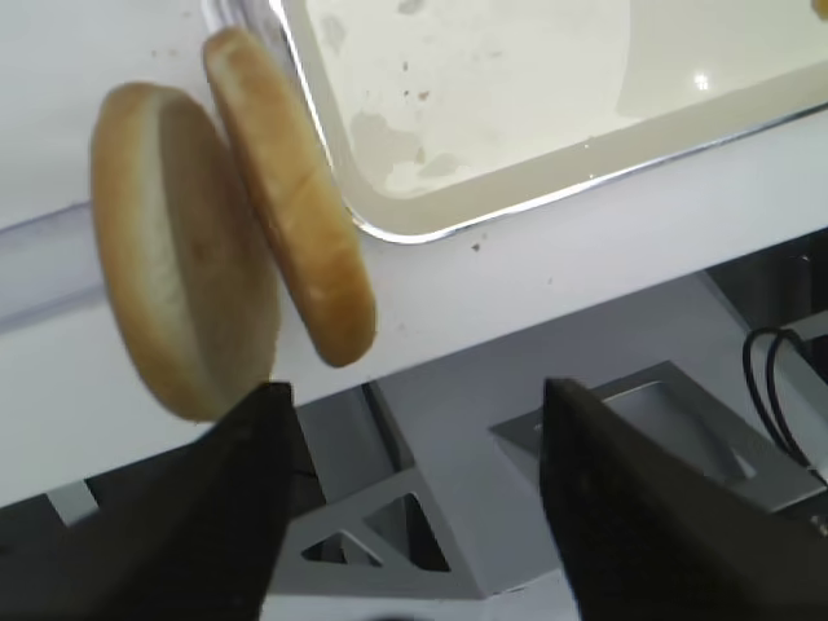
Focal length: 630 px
Query: Relative to the hand, does the bun halves at pixel 234,233 fall on the left or right?
A. left B. right
Result: A.
Query: wrist camera: gripper needs up or down to point at the bun halves at pixel 234,233?
A. up B. down
Result: A.
Query: The bun halves at pixel 234,233 — how far ahead of the fingertips along the approach axis?
A. 15.5 centimeters B. 31.9 centimeters C. 7.5 centimeters D. 66.0 centimeters
Result: C.
